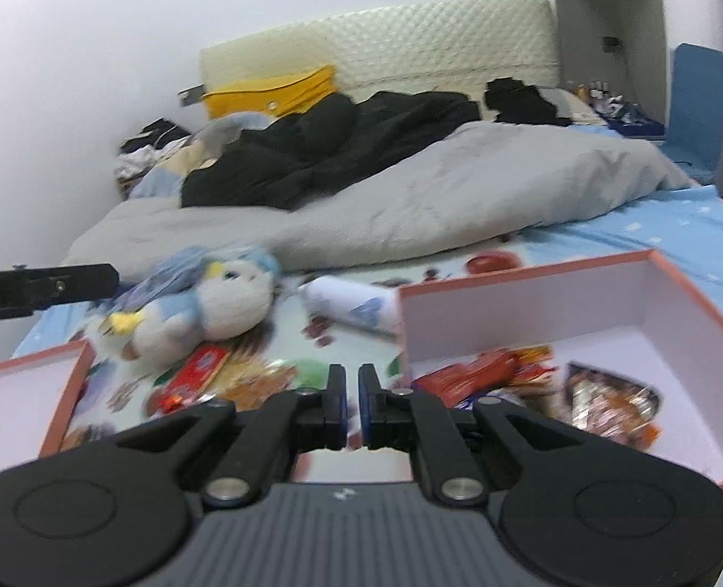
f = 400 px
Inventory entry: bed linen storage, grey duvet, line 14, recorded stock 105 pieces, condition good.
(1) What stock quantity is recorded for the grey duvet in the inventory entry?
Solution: 105 pieces.
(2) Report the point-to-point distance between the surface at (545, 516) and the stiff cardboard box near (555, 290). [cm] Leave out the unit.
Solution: 42.8
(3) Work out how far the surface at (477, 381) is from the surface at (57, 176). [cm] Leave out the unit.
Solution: 170.0
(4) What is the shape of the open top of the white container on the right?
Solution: The open top is rectangular.
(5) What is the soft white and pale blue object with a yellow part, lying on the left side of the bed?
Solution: It is a plush toy.
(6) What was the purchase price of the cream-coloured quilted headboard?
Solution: The photo cannot show that.
